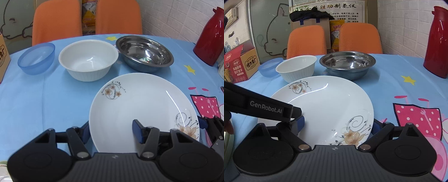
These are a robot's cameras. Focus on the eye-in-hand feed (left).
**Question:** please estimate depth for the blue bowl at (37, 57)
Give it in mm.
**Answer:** Approximately 245 millimeters.

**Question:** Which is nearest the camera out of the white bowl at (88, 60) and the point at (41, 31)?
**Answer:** the white bowl at (88, 60)

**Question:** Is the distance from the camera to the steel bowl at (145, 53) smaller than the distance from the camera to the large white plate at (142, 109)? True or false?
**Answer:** false

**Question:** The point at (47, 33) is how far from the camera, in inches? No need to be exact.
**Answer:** Looks like 24 inches.

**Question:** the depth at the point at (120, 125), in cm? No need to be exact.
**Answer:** Depth: 16 centimeters.

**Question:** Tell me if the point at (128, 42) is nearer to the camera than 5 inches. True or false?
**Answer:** false

